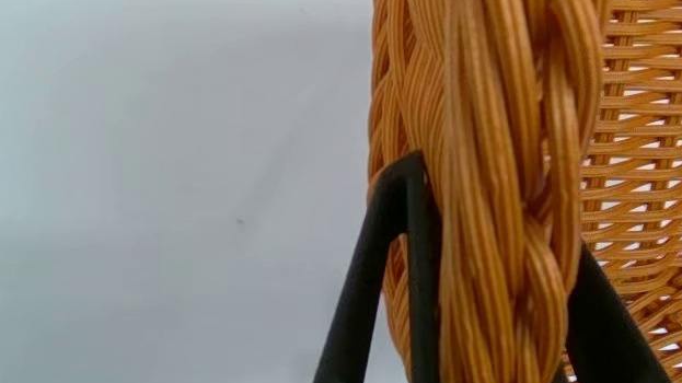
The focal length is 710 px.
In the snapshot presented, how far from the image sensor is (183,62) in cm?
28.2

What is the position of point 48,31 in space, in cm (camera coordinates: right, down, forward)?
(-10.0, -5.5, 25.5)

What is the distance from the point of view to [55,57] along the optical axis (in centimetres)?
25.8

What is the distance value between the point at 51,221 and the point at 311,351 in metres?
0.13

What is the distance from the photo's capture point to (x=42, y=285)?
0.859 ft

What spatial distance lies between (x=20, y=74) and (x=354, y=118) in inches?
5.46

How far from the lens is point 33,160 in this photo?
0.26 m

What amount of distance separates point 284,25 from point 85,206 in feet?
0.36

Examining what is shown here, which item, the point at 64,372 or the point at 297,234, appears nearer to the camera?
the point at 64,372

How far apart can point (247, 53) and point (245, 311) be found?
0.11 meters

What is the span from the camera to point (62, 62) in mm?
259

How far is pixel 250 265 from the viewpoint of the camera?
12.14 inches

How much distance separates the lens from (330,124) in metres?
0.32

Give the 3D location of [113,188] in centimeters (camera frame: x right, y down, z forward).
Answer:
(-8.4, -0.1, 27.3)

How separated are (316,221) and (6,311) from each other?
0.422ft

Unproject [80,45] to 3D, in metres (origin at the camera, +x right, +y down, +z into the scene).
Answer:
(-0.091, -0.052, 0.262)

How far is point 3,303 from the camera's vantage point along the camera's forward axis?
256 millimetres

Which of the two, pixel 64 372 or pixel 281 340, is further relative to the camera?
pixel 281 340

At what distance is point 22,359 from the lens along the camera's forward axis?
26.0 centimetres

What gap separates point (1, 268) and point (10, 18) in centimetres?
8.5
